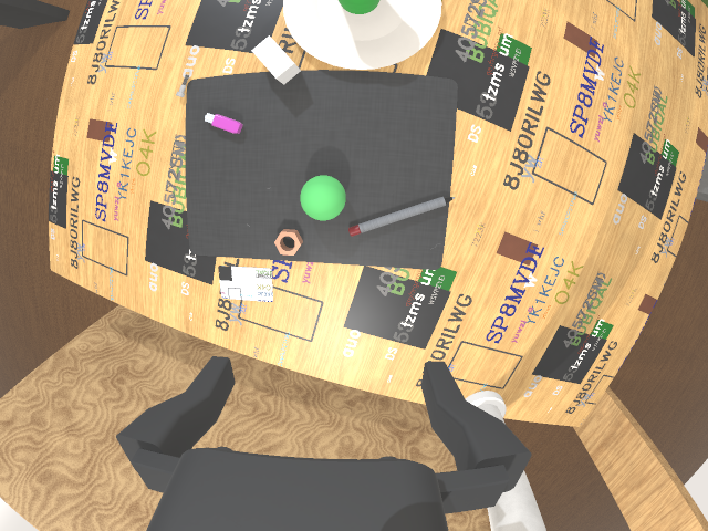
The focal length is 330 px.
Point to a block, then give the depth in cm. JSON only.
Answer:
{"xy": [276, 60], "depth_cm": 34.2}

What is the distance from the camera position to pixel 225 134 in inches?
16.21

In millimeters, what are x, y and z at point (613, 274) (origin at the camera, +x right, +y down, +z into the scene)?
(440, 16, 448)

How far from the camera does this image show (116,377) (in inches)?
23.41

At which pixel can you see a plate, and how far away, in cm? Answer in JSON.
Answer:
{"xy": [362, 32], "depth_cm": 35.8}

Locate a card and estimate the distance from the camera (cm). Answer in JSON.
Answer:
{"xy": [246, 283], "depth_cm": 48.2}

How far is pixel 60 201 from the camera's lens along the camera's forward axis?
0.453m

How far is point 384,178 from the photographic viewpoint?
0.423 meters

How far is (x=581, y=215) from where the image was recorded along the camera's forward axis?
421 mm

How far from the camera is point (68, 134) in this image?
0.412 meters

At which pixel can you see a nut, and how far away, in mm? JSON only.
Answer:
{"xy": [283, 247], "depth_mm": 450}

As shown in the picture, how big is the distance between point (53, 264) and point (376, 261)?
65.7 centimetres

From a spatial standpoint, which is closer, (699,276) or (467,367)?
(467,367)

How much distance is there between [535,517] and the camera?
0.862 ft

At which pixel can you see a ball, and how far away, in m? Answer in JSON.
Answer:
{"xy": [323, 197], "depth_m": 0.379}

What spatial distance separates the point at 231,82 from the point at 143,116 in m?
0.158

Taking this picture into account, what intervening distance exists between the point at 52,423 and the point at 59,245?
35.4 centimetres

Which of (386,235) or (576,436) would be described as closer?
(386,235)

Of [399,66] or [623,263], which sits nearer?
[399,66]

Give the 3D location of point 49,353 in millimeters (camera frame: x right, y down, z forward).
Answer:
(-1989, 574, 1483)

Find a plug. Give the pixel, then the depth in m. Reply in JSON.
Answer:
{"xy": [224, 123], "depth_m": 0.393}

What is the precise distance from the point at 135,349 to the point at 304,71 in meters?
0.746

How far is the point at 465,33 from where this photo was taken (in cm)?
35.3
